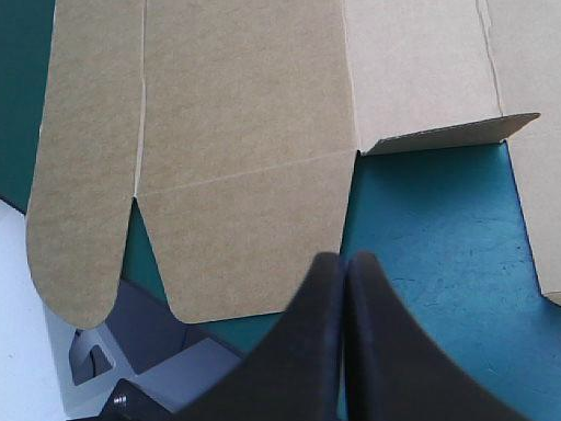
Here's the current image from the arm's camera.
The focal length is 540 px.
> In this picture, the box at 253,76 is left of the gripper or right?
Left
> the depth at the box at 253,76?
424 mm
